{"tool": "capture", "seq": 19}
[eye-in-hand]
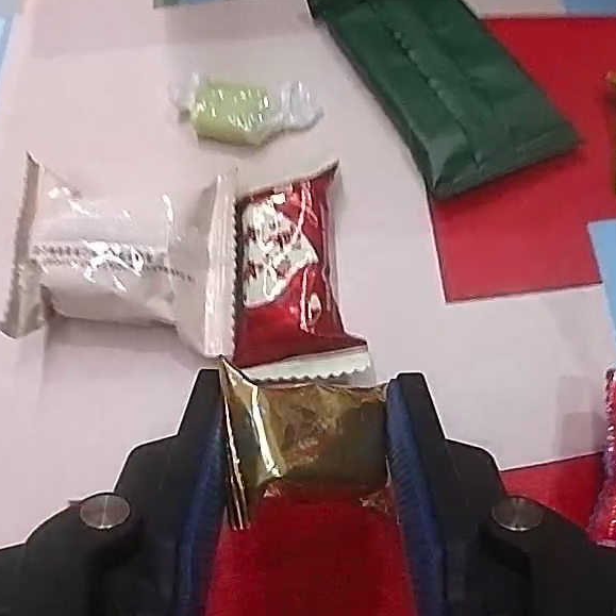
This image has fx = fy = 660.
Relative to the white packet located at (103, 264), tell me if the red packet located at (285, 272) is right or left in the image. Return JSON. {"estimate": "right"}
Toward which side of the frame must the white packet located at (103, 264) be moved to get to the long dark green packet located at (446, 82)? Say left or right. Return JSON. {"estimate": "right"}
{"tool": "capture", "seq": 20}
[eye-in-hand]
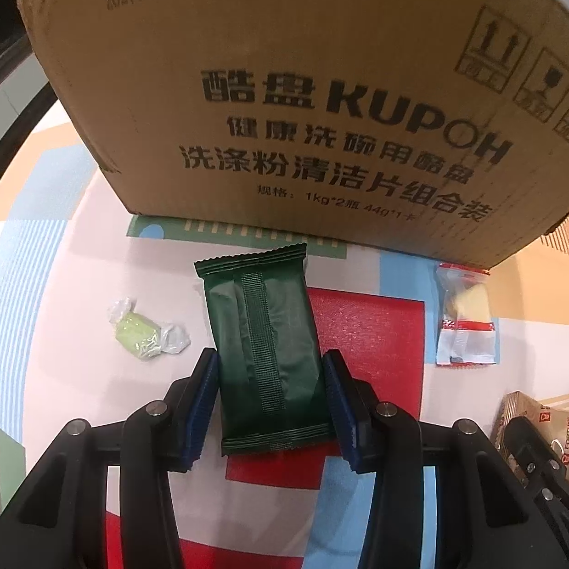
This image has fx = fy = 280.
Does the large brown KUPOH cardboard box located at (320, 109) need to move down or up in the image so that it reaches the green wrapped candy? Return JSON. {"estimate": "down"}
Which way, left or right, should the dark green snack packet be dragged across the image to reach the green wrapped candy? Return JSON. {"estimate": "left"}
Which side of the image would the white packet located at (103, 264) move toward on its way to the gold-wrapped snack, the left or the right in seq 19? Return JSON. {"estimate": "right"}
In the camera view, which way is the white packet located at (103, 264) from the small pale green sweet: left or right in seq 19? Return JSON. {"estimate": "left"}
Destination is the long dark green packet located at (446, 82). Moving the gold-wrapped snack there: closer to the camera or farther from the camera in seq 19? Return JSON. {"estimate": "farther"}
